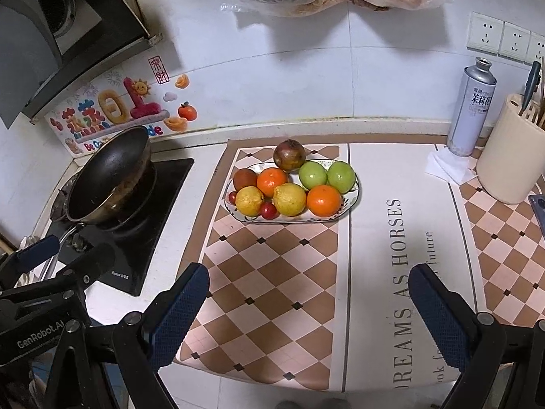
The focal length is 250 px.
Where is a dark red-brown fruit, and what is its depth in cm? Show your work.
Location: (288, 155)
Edges: (278, 167), (301, 144)
Size in the image = sqrt((301 - 278)^2 + (167 - 144)^2) = 33 px
Real size: about 6.5 cm
Depth = focal length * real size / size in the image = 250 * 6.5 / 33 = 49.2 cm
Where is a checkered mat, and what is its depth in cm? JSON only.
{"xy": [270, 276], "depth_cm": 41.8}
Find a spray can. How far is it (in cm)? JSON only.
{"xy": [472, 107], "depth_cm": 42.4}
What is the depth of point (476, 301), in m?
0.328
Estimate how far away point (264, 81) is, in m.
0.532
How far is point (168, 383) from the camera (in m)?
0.861
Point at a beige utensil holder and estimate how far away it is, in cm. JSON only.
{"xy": [515, 163], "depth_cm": 36.2}
